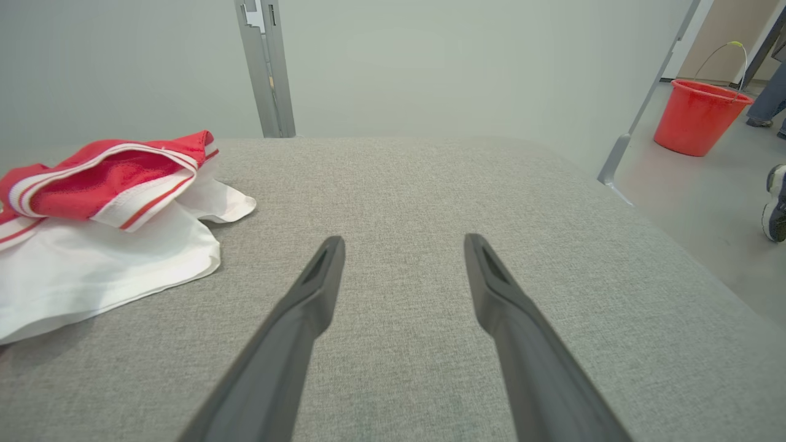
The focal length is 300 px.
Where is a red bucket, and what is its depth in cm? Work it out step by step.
Pixel: (700, 117)
Edge pixels: (691, 155), (714, 86)
Apparent span = √((714 − 691)² + (155 − 86)²) = 73 px
Actual span ≈ 33.6 cm
Distance from the camera = focal length × actual span / apparent span = 300 × 33.6 / 73 = 138.1 cm
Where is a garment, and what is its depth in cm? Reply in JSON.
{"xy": [105, 257], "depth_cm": 18.7}
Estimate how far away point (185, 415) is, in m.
0.144
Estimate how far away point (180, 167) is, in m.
0.213
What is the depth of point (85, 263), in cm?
17.6
